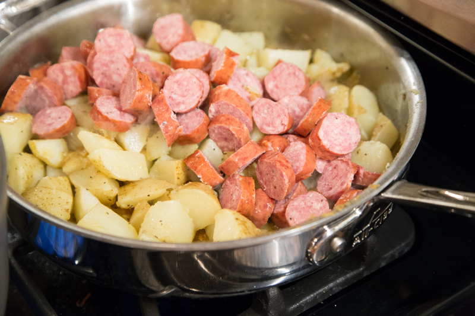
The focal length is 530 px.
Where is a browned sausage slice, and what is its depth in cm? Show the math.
Location: (166, 119)
Endpoints: (157, 95), (174, 140)
Span in pixels = √((174 - 157)² + (140 - 95)²) = 48 px
True span ≈ 2.9 cm
Distance from the camera = focal length × true span / span in pixels = 530 × 2.9 / 48 = 32.0 cm
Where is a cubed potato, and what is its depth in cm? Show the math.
Location: (120, 164)
Endpoints: (87, 156), (148, 171)
Span in pixels = √((148 - 87)² + (171 - 156)²) = 63 px
True span ≈ 3.7 cm
Distance from the camera = focal length × true span / span in pixels = 530 × 3.7 / 63 = 31.1 cm
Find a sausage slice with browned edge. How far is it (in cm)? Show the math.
Location: (335, 136)
Endpoints: (312, 149), (357, 122)
Span in pixels = √((357 - 312)² + (149 - 122)²) = 52 px
True span ≈ 3.2 cm
Distance from the camera = focal length × true span / span in pixels = 530 × 3.2 / 52 = 32.6 cm
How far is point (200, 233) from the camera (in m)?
0.31
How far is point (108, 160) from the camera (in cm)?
30.9
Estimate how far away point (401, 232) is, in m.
0.34
